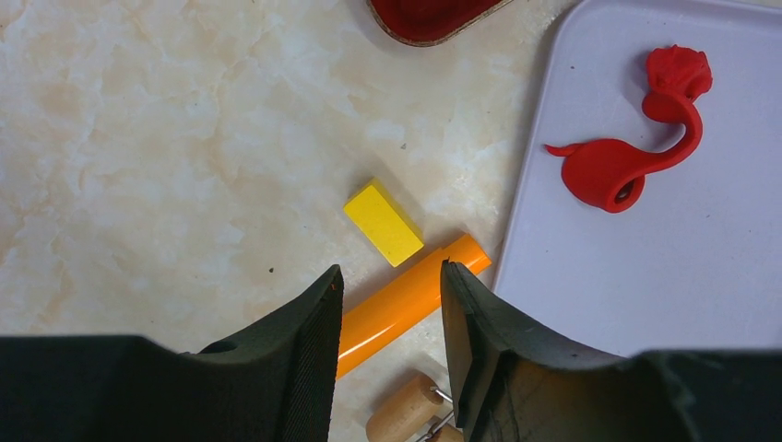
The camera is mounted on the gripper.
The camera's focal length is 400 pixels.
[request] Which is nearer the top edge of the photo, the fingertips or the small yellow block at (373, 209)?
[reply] The small yellow block at (373, 209) is nearer the top of the photo than the fingertips.
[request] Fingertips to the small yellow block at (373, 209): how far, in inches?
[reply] 3.8 in away.
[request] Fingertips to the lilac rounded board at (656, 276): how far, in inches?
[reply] 8.4 in away.
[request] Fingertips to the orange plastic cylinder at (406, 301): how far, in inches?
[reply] 4.2 in away.
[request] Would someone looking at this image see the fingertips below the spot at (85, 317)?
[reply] No.
